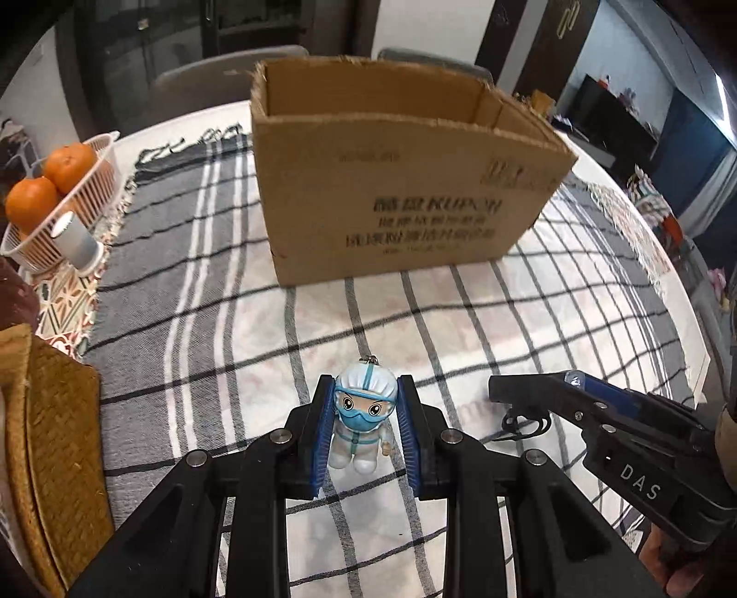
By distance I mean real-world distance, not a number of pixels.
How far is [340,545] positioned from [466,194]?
0.254m

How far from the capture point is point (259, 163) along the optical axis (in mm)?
119

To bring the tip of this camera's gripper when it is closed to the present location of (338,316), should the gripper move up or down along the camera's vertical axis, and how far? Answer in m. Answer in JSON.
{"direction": "up", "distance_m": 0.032}

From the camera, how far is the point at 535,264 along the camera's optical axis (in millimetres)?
287

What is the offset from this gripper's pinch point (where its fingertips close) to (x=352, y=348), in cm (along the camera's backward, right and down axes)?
(-8.3, -0.9, -0.7)

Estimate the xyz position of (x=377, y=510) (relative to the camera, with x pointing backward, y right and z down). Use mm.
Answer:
(-159, 8, 135)

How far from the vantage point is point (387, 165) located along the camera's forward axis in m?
0.137

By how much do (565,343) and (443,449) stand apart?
0.253m

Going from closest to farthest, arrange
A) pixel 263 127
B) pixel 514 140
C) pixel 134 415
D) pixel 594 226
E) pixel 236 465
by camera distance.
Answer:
pixel 236 465 → pixel 263 127 → pixel 514 140 → pixel 134 415 → pixel 594 226

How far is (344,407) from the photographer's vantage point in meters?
0.103

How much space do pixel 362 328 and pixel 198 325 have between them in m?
0.136

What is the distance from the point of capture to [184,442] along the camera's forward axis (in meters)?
0.160

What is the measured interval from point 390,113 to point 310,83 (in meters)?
0.087

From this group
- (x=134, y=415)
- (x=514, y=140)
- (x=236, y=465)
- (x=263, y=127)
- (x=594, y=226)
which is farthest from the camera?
(x=594, y=226)

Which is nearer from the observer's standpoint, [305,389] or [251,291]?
[305,389]

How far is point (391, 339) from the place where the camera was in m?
0.221

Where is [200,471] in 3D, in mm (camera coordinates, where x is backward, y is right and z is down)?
(-60, -46, 44)

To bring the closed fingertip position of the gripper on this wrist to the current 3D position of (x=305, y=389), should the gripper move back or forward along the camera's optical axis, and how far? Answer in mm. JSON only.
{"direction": "forward", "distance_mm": 64}

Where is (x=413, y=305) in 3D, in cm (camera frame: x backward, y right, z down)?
(-23.8, 4.1, -0.6)

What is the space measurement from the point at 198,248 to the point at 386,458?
0.249 meters

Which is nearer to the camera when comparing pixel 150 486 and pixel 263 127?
pixel 263 127

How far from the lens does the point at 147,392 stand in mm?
170

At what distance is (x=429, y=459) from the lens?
71 millimetres

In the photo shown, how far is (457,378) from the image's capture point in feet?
0.697

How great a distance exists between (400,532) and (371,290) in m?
0.195

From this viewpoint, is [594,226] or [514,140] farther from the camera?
[594,226]

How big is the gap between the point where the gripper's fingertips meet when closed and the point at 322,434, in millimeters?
48
